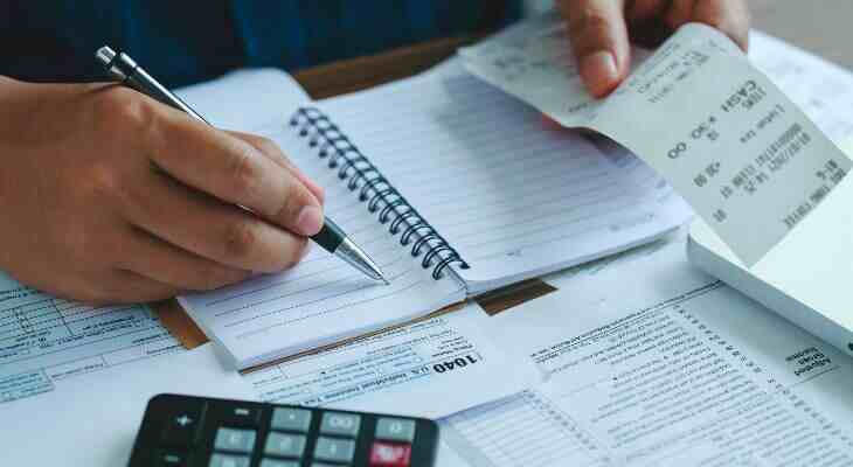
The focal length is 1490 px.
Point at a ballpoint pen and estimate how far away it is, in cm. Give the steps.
Position in the image: (163, 95)
Endpoints: (99, 48), (387, 281)
Size in pixels = √((387 - 99)² + (281 - 48)²) = 370 px
True size ≈ 13.0 cm
Distance = focal length × true size / size in pixels = 1490 × 13.0 / 370 = 52.4 cm
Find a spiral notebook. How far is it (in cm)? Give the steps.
Position in the image: (432, 213)
Endpoints: (184, 297), (632, 157)
Size in pixels = √((632 - 184)² + (297 - 157)²) = 469 px
True size ≈ 18.0 cm
Distance = focal length × true size / size in pixels = 1490 × 18.0 / 469 = 57.2 cm
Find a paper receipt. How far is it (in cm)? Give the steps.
Position in the image: (685, 125)
Endpoints: (485, 41), (829, 192)
Size in pixels = √((829 - 485)² + (192 - 41)²) = 376 px
True size ≈ 13.6 cm
Distance = focal length × true size / size in pixels = 1490 × 13.6 / 376 = 53.9 cm
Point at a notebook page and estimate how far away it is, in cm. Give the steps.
Position in the image: (503, 179)
Endpoints: (324, 102), (650, 238)
Size in pixels = √((650 - 324)² + (238 - 102)²) = 353 px
True size ≈ 13.9 cm
Distance = focal length × true size / size in pixels = 1490 × 13.9 / 353 = 58.7 cm
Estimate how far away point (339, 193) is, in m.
0.575
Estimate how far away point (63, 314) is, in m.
0.519
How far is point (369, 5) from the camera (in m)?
0.700
